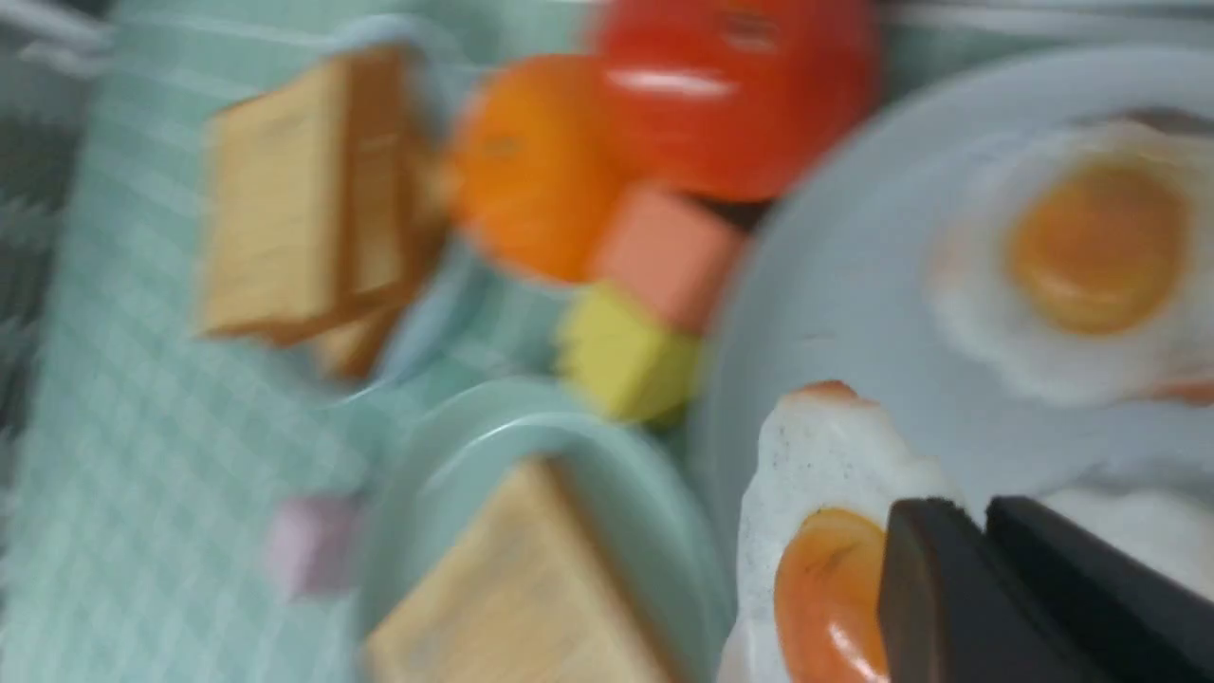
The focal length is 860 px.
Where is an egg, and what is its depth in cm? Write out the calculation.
Position in the image: (1068, 281)
Opposite edges: (1070, 127), (1070, 405)
Span in the image = 405 - 127 = 278 px
Real span ≈ 7.0 cm
Depth = focal length × real span / span in the image = 860 × 7.0 / 278 = 21.7 cm
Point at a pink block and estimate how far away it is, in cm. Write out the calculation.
Position in the image: (671, 249)
Opposite edges: (610, 229), (724, 285)
Span in the image = √((724 - 610)² + (285 - 229)²) = 127 px
Real span ≈ 4.2 cm
Depth = focal length × real span / span in the image = 860 × 4.2 / 127 = 28.4 cm
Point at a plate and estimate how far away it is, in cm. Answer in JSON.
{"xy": [823, 319], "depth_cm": 26.2}
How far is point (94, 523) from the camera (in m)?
0.624
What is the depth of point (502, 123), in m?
0.282
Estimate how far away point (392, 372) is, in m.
0.379
